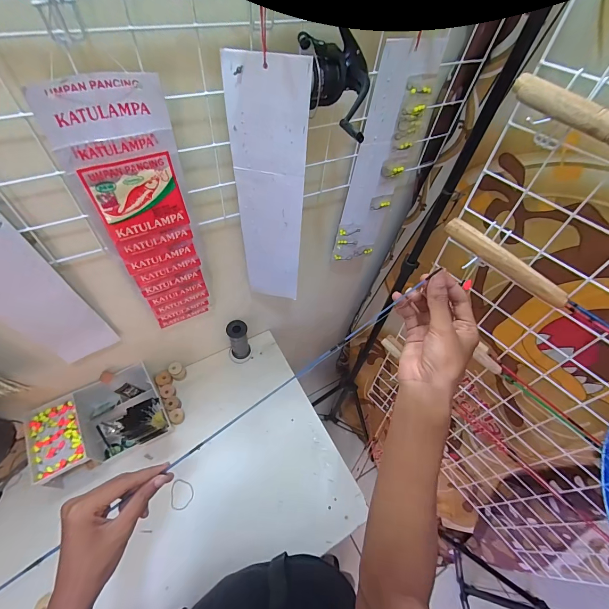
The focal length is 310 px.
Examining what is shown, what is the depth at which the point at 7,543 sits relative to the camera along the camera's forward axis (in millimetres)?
593

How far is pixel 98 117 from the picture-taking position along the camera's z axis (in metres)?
0.323

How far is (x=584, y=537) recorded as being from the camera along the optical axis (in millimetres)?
600

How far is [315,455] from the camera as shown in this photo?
69.8 centimetres

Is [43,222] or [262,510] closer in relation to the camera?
[43,222]

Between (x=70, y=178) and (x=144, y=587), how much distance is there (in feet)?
2.240

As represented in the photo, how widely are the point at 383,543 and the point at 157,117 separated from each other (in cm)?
52.1

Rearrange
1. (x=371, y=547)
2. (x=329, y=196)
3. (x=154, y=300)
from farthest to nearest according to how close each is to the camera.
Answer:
(x=329, y=196), (x=154, y=300), (x=371, y=547)

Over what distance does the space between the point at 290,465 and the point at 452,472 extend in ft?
1.608

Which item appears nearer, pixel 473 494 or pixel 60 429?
pixel 60 429

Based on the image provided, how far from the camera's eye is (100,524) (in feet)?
1.051

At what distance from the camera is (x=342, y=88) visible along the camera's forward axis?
15.01 inches

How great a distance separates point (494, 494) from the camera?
780mm

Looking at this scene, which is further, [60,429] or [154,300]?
[60,429]

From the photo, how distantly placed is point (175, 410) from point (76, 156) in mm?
554

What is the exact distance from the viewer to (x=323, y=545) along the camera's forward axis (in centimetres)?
61.7

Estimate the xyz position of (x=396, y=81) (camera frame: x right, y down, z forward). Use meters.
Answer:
(0.130, -0.317, 0.446)

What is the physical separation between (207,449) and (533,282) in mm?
664

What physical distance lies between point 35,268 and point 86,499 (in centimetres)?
28.8

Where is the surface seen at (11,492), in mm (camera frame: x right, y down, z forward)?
(-585, 376, 627)

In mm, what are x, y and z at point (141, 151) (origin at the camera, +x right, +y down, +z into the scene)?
(-188, -176, 362)

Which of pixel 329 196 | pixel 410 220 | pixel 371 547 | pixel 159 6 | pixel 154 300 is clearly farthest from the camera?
pixel 410 220

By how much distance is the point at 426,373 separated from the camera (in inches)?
12.55
